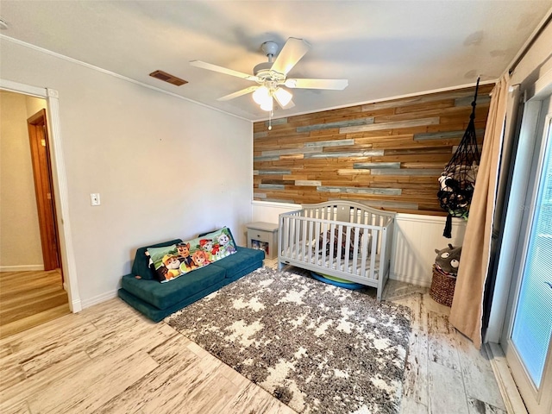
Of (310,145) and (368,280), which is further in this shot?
(310,145)

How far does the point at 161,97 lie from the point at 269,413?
3308mm

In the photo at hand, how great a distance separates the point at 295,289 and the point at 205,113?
2.80 m

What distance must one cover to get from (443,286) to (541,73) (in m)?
2.02

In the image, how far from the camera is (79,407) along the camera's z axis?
54.1 inches

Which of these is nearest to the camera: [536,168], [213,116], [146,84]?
[536,168]

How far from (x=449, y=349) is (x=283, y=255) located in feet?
6.51

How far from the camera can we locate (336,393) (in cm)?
146

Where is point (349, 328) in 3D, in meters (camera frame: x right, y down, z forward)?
(0.68, 1.12, 2.09)

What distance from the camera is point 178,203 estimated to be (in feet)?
10.4

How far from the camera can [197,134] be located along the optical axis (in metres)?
3.31

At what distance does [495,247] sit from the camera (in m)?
2.00

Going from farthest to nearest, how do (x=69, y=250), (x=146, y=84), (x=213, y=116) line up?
(x=213, y=116)
(x=146, y=84)
(x=69, y=250)

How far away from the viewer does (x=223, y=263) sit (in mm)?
2943

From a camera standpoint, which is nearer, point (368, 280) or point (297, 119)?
point (368, 280)

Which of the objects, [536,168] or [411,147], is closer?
[536,168]

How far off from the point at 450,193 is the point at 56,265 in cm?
526

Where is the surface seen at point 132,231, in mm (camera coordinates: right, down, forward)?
(-1719, 294, 2705)

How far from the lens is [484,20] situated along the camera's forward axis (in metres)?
1.47

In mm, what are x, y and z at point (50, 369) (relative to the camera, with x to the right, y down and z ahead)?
(-1631, 1176, 1635)

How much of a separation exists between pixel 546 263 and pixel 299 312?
1.85 meters

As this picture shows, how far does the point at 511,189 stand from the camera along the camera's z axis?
177 centimetres

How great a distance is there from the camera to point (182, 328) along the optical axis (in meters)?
2.08
